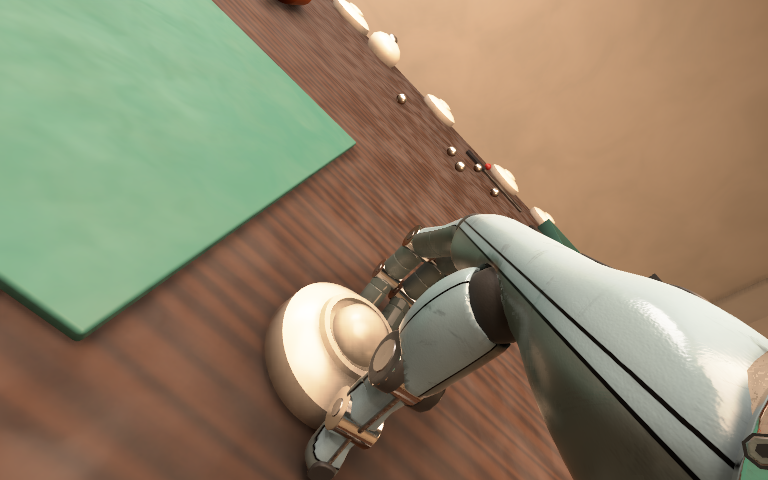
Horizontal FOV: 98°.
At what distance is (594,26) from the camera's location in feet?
5.89

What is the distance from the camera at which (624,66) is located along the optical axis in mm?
1844

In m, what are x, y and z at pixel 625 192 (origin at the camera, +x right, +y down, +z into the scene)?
(1.532, -0.301, 2.128)

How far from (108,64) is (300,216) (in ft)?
0.47

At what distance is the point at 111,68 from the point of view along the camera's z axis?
20.1cm

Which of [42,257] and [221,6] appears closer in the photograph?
[42,257]

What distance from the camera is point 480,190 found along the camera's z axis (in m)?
0.81

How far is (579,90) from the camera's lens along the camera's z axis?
1.94 m

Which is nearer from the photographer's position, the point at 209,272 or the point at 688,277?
the point at 209,272

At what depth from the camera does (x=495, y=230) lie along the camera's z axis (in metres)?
0.12

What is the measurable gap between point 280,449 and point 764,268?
3.21m

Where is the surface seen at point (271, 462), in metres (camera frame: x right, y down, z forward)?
(-0.046, 0.091, 0.138)

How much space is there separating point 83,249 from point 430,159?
586mm

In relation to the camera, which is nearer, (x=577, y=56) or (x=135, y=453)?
(x=135, y=453)

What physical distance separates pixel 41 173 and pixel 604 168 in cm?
250.8

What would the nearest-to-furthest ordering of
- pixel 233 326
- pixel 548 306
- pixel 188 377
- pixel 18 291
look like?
pixel 548 306, pixel 18 291, pixel 188 377, pixel 233 326

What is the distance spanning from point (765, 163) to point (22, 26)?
294.5cm

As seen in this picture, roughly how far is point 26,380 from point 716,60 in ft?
8.74

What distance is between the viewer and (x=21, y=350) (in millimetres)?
108

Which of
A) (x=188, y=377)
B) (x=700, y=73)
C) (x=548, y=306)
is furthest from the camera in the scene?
(x=700, y=73)

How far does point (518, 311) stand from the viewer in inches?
3.37

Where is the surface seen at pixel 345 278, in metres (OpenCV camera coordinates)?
(-0.028, 0.028, 0.245)

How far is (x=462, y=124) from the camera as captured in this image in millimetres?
2148
